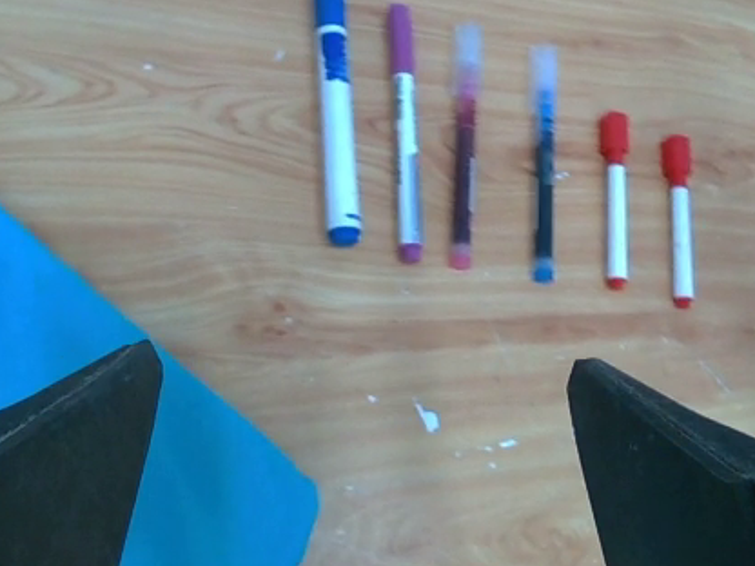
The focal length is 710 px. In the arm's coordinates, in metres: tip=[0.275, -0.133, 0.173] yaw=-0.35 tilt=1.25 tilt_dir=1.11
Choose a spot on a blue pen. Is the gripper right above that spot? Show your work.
Blue pen: at (343, 213)
Where the gripper would land: (243, 445)
Gap right in the image ≈ 0.037 m
Gap up in the image ≈ 0.107 m
Image right, in the arm's axes = (cos(yaw), sin(yaw)) = (cos(-0.35), sin(-0.35)) = (0.939, -0.343)
Image up, in the arm's axes = (-sin(yaw), cos(yaw)) = (0.343, 0.939)
Move = gap right × image right + gap up × image up = 0.037 × (0.939, -0.343) + 0.107 × (0.343, 0.939) = (0.071, 0.088) m
Goal = tip + move = (0.275, -0.133) + (0.071, 0.088) = (0.346, -0.045) m
Distance to move = √(0.071² + 0.088²) = 0.113 m
Lined up (within 0.02 m)? 0.113 ≥ 0.02, so no
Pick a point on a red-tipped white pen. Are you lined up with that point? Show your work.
Red-tipped white pen: at (674, 149)
Where the gripper would land: (243, 445)
Gap right in the image ≈ 0.237 m
Gap up in the image ≈ 0.187 m
Image right, in the arm's axes = (cos(yaw), sin(yaw)) = (cos(-0.35), sin(-0.35)) = (0.939, -0.343)
Image up, in the arm's axes = (-sin(yaw), cos(yaw)) = (0.343, 0.939)
Move = gap right × image right + gap up × image up = 0.237 × (0.939, -0.343) + 0.187 × (0.343, 0.939) = (0.287, 0.094) m
Goal = tip + move = (0.275, -0.133) + (0.287, 0.094) = (0.562, -0.039) m
Distance to move = √(0.287² + 0.094²) = 0.302 m
Lined up (within 0.02 m)? 0.302 ≥ 0.02, so no
